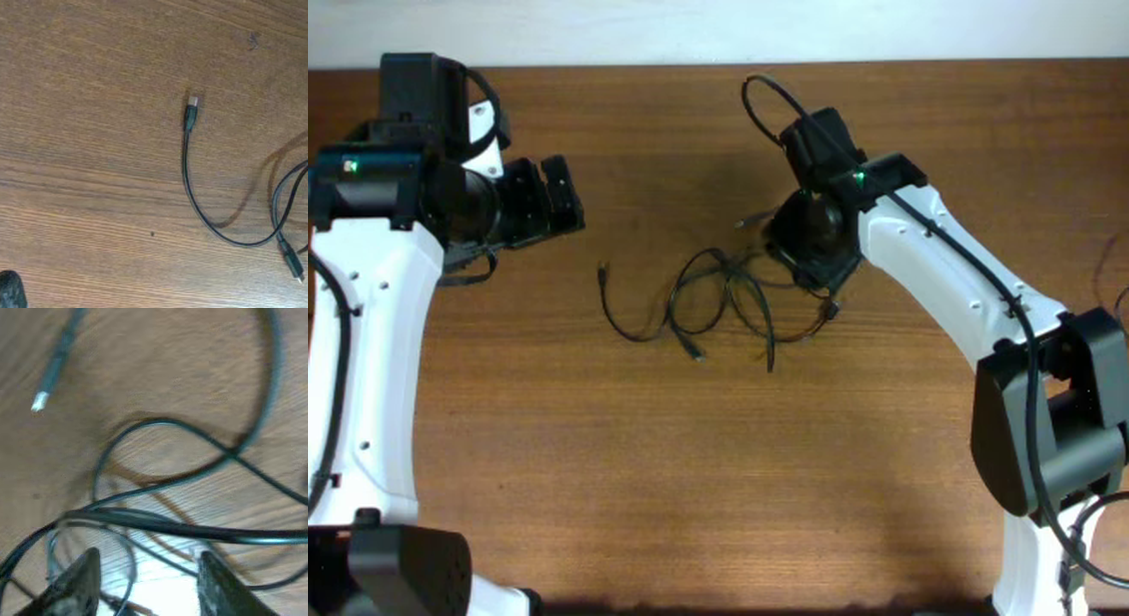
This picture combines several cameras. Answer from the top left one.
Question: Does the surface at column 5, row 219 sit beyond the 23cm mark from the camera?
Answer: yes

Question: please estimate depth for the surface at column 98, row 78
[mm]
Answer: approximately 320mm

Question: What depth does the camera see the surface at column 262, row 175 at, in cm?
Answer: approximately 33.7cm

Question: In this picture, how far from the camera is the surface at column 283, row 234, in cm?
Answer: approximately 34.4cm

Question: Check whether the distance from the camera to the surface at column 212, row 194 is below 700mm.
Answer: yes

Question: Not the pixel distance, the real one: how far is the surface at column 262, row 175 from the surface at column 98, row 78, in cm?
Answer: approximately 15.5cm

